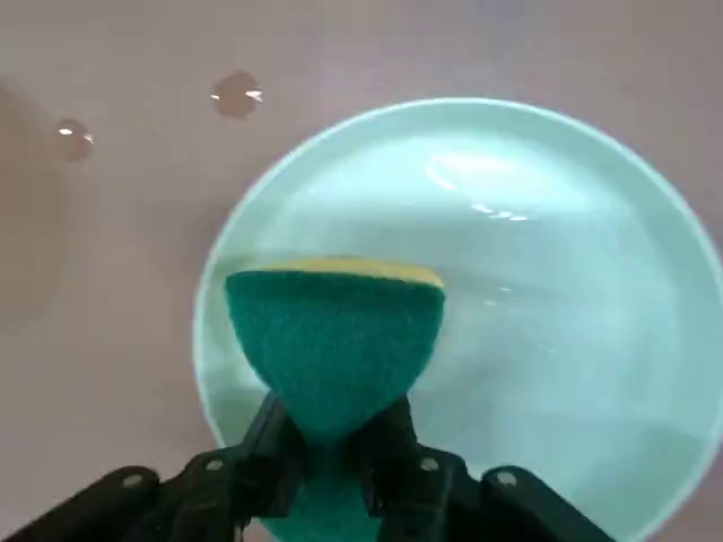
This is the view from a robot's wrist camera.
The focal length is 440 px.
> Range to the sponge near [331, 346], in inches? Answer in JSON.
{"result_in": 4.6}
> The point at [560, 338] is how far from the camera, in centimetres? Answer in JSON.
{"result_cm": 15.8}
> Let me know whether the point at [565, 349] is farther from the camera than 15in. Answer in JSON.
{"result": false}
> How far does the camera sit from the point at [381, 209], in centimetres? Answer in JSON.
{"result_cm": 15.8}
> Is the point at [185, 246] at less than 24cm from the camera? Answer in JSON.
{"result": true}
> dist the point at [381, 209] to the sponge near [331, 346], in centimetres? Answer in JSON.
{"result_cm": 6.1}
